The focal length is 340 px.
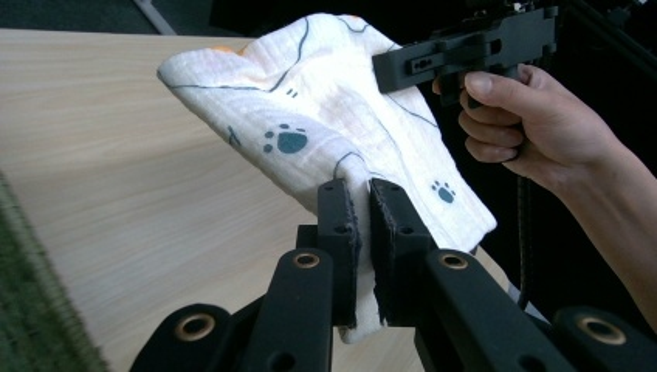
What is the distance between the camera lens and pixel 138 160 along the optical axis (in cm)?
32.7

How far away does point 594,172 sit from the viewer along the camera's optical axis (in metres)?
0.251

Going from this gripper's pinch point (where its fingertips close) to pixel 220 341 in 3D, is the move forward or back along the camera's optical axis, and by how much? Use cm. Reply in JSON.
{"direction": "back", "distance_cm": 6.0}

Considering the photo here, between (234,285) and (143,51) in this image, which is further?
(143,51)

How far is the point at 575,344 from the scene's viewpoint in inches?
1.88

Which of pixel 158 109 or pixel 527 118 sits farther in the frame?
pixel 158 109

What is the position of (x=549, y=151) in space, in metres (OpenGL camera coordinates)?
(0.161, 0.026, -0.243)

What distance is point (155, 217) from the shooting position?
11.81 inches

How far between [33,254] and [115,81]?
0.993 ft

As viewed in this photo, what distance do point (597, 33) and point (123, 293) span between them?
131.6cm

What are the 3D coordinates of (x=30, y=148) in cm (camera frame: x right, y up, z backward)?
(-25.2, 3.2, -28.2)

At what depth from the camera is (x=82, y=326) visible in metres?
0.131

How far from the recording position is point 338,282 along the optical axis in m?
0.079

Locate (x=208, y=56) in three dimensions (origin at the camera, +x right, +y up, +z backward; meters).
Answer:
(-0.049, 0.053, -0.137)

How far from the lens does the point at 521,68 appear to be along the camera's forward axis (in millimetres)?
246

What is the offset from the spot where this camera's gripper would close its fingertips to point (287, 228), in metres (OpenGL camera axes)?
(-0.055, -0.039, -0.257)

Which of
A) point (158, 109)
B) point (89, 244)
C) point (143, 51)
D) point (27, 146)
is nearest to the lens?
point (89, 244)

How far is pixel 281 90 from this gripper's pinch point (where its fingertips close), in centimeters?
7.2

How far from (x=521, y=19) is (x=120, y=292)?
33.0 centimetres

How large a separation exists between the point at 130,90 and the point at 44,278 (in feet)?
0.999

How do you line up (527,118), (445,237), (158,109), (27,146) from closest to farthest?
(445,237) < (527,118) < (27,146) < (158,109)

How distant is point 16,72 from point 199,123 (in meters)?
0.168

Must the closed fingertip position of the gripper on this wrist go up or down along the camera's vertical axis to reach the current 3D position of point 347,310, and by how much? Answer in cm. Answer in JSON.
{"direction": "down", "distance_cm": 2.2}

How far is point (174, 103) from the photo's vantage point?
40.0cm

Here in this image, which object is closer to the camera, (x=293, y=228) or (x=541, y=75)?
(x=541, y=75)

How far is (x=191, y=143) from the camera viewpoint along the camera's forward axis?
1.230 feet

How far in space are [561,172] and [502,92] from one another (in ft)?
0.304
